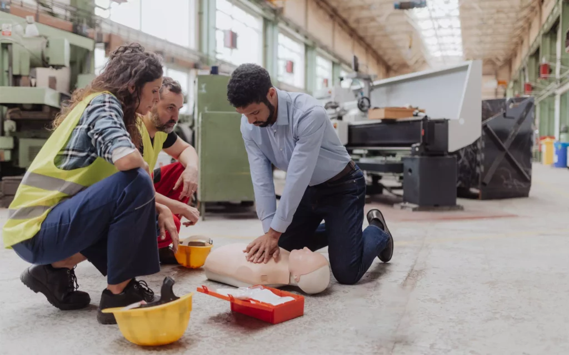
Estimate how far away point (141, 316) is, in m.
1.265
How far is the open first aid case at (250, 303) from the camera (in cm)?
153.5
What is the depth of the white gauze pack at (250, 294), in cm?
161.6
